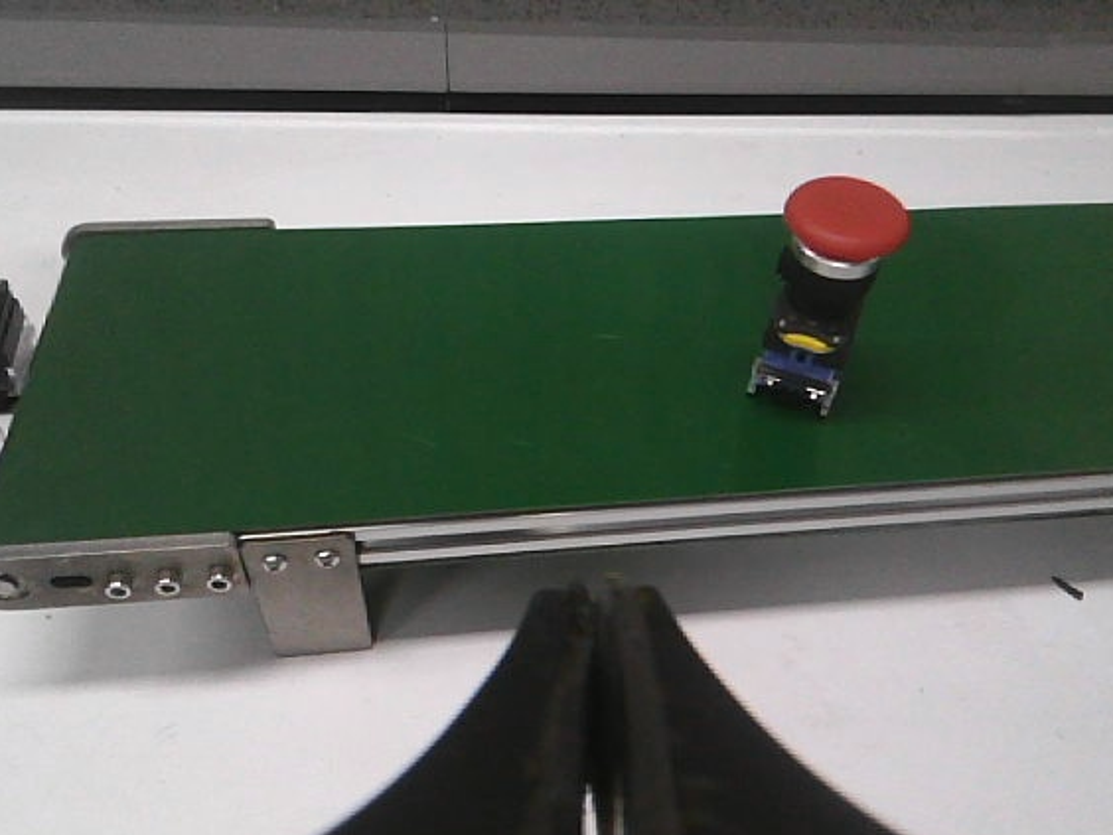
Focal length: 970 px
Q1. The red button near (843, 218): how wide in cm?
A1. 3.6

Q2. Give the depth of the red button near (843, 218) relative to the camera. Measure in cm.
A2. 29.2

